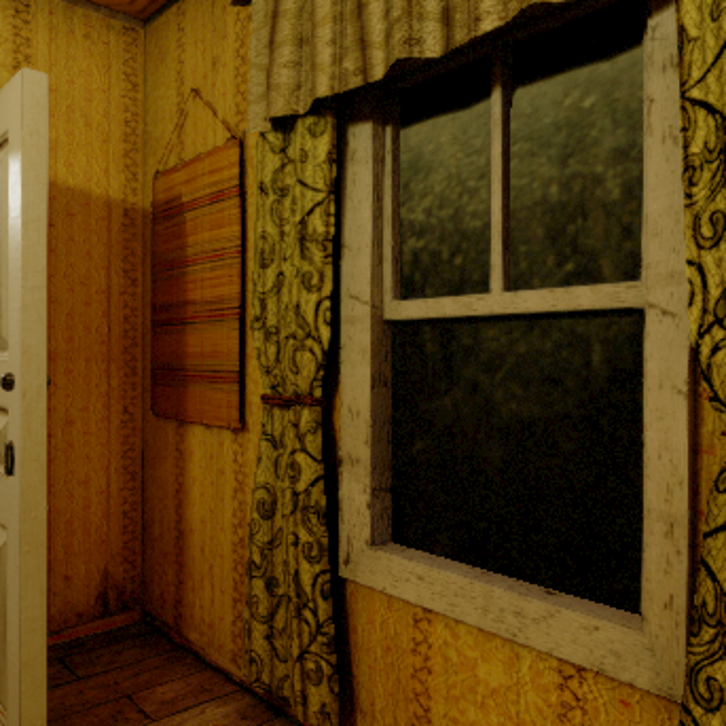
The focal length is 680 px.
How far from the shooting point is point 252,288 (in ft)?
7.87

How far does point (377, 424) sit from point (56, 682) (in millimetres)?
1736

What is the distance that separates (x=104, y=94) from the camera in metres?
3.12

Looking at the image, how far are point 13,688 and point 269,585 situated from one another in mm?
819

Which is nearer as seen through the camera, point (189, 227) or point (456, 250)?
point (456, 250)

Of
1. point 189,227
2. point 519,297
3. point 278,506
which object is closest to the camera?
point 519,297

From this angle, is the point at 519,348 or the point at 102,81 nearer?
the point at 519,348

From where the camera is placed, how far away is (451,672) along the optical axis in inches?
73.6

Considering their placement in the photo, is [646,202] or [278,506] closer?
[646,202]

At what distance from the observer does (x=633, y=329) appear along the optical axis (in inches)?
62.9

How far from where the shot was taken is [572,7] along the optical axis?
1.67m

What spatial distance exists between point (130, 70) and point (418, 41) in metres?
2.04

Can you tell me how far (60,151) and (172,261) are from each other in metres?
0.71

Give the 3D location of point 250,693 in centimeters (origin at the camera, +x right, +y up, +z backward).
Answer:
(-44, -127, -258)

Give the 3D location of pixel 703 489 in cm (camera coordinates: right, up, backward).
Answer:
(68, -26, -140)

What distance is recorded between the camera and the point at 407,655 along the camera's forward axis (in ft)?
6.53

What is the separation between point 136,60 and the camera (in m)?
3.22

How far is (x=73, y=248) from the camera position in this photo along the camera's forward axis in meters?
3.03

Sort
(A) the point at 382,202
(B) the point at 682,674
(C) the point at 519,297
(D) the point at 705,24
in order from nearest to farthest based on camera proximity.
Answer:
(D) the point at 705,24 → (B) the point at 682,674 → (C) the point at 519,297 → (A) the point at 382,202

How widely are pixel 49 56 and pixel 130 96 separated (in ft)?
1.26

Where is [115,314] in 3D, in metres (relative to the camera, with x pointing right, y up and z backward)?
(-1.18, 0.23, -3.16)

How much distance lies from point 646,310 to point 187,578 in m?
2.28

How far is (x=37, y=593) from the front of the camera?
76.6 inches
